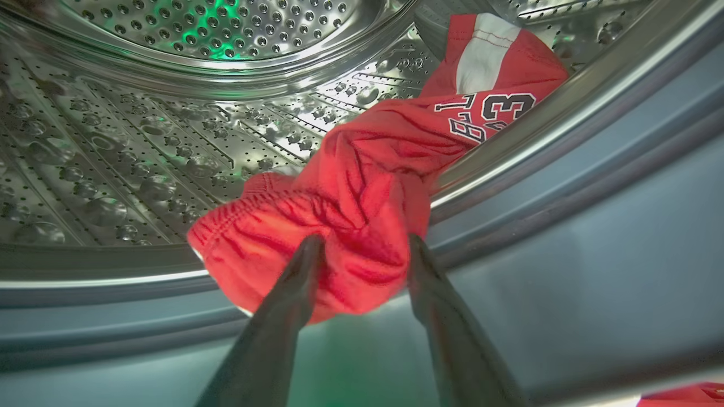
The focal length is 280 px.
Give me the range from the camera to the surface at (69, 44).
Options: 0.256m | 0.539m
0.256m
